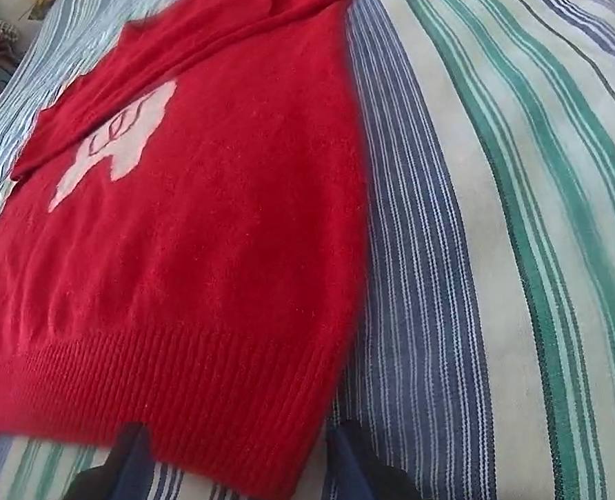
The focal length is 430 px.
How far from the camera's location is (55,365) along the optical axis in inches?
6.54

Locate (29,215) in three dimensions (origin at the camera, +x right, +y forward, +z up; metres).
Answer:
(-0.215, 0.286, 0.036)

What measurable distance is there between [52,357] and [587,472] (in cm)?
21.0

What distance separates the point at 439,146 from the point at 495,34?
0.273ft

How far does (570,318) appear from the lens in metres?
0.093

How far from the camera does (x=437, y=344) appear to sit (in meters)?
0.107

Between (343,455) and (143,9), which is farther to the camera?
(143,9)

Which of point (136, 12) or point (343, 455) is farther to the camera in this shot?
point (136, 12)

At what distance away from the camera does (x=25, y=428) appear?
0.495ft

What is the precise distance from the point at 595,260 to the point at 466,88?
8.7cm

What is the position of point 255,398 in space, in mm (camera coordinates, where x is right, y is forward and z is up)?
(-14, 116, -42)

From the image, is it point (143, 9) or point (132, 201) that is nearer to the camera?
point (132, 201)

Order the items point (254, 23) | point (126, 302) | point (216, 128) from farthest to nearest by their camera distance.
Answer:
point (254, 23), point (216, 128), point (126, 302)

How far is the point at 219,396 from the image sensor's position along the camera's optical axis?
121 mm

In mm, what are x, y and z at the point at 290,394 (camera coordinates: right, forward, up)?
(-4, 113, -39)

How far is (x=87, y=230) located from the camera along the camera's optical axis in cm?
21.7

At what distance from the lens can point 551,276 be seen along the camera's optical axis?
102 mm

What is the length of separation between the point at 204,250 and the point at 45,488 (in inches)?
4.54

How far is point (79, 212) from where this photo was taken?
0.240 meters

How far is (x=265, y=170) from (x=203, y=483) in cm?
11.5

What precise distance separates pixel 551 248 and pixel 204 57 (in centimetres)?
26.0

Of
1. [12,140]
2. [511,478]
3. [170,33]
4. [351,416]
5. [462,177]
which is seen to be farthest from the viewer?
[12,140]

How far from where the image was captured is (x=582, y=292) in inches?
3.76
